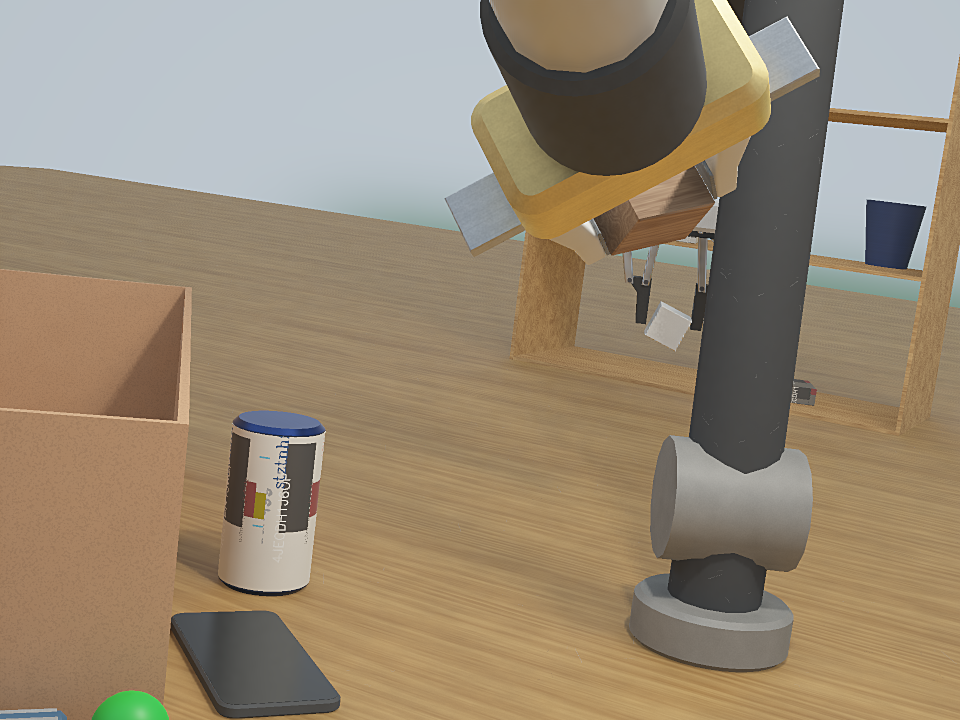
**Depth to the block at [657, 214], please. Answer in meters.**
roughly 0.50 m

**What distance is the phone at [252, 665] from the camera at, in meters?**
roughly 0.82 m

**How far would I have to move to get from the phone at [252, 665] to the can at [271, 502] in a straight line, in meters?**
roughly 0.16 m

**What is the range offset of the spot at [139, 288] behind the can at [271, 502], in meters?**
roughly 0.32 m

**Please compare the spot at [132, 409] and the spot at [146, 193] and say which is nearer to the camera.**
the spot at [132, 409]

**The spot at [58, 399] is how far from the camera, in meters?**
roughly 1.27 m

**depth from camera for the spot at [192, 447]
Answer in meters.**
roughly 1.38 m

